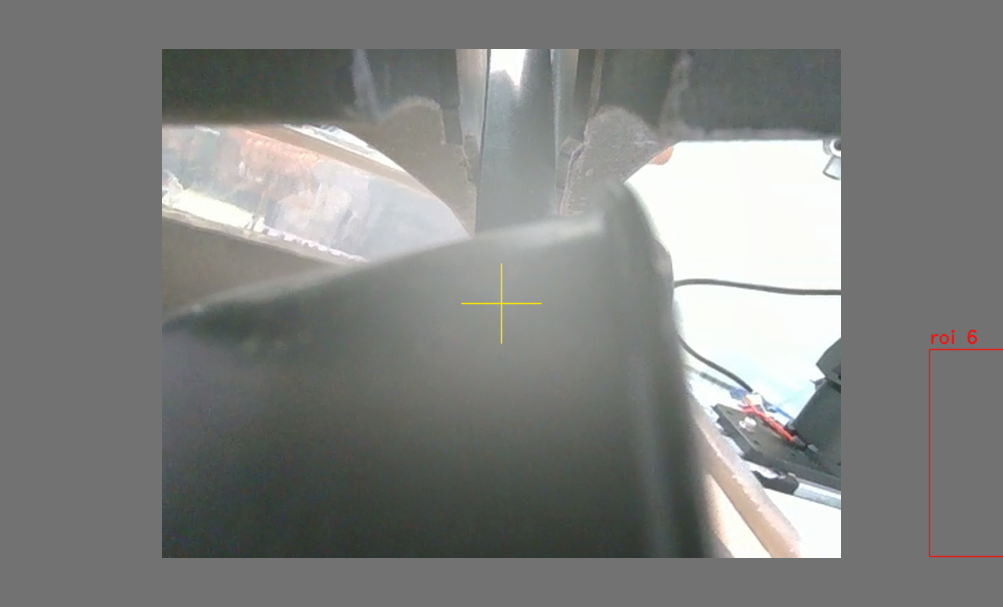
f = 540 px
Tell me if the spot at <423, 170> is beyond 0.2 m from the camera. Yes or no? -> no
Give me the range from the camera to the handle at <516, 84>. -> In this image, the depth of the handle at <516, 84> is roughly 0.105 m.
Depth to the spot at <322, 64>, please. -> Looking through the camera, the spot at <322, 64> is about 0.040 m away.
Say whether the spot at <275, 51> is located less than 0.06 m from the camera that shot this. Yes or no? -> yes
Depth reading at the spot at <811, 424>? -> From where the picture was taken, the spot at <811, 424> is about 0.447 m away.
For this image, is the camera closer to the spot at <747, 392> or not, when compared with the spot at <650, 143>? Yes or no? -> no
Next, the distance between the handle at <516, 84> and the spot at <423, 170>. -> In the real scene, the handle at <516, 84> and the spot at <423, 170> are separated by 0.026 m, point to point.
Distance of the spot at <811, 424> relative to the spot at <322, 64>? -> The 3D distance between the spot at <322, 64> and the spot at <811, 424> comes to 0.505 m.
